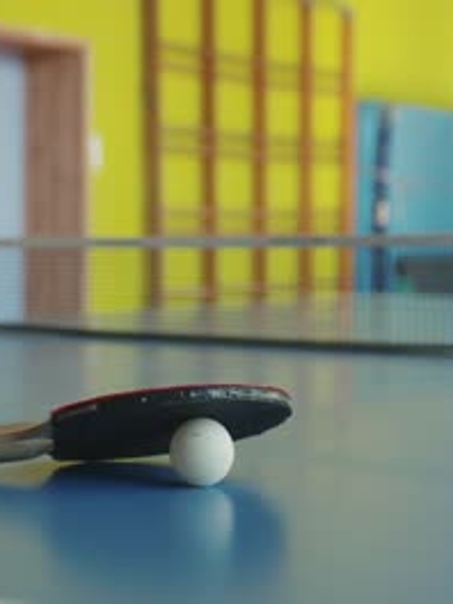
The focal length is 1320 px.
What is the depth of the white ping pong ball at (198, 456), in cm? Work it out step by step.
Edges: (202, 417), (202, 486)
Actual span ≈ 5.7 cm
Span in the image = 486 - 417 = 69 px
Depth = focal length · actual span / span in the image = 1320 · 5.7 / 69 = 109.0 cm
